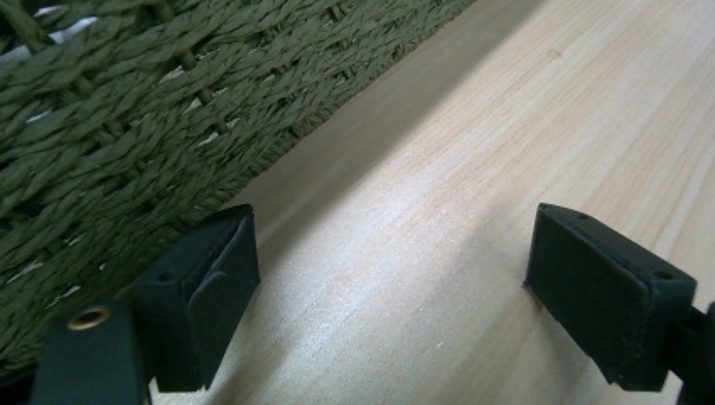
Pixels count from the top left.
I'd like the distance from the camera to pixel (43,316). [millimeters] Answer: Somewhere near 78mm.
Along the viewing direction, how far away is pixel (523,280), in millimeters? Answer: Its depth is about 105mm.
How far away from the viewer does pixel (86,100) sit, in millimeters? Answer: The depth is 68mm.
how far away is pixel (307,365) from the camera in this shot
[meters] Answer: Maybe 0.093m.
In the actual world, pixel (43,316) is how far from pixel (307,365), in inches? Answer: My estimate is 2.3in.
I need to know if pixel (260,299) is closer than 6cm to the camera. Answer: No.
